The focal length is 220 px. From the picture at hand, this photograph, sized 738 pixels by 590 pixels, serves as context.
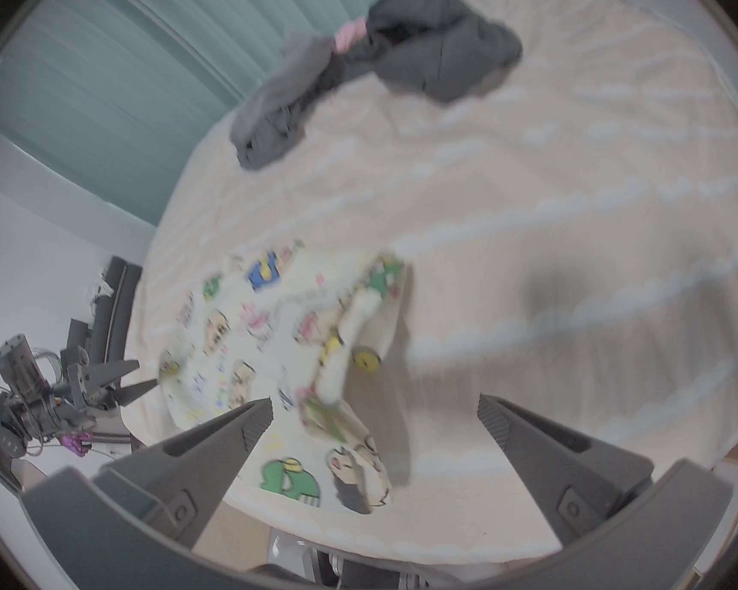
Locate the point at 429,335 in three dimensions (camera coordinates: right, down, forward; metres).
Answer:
(0.040, 0.026, 0.141)

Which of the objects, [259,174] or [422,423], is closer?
[422,423]

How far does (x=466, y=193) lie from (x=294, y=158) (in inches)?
10.30

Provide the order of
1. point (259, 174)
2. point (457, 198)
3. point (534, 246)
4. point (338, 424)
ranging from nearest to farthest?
1. point (338, 424)
2. point (534, 246)
3. point (457, 198)
4. point (259, 174)

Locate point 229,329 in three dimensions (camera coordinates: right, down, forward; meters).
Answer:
(-0.137, 0.034, 0.195)

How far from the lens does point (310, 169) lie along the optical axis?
0.256 meters

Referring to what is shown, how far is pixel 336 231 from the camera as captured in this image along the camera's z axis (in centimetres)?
20.4

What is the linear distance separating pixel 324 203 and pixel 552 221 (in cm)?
20.7

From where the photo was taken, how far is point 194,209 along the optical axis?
477 mm

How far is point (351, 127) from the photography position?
24.7 centimetres

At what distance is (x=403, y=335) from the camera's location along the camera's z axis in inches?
5.86

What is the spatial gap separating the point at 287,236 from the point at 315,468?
0.219m

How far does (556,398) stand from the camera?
98 millimetres

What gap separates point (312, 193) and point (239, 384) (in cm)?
21.2

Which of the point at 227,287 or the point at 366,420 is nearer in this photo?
the point at 366,420

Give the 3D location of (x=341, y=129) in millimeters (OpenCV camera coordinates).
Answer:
(-37, -222, 255)

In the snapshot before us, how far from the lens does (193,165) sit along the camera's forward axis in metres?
0.782

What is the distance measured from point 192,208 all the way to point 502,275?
0.723 metres

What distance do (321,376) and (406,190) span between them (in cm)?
16.2

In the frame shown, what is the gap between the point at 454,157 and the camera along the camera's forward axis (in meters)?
0.168

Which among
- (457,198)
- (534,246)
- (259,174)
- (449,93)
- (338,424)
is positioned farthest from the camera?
(259,174)

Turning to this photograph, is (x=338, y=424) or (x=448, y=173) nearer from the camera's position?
(x=338, y=424)

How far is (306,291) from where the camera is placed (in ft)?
0.537
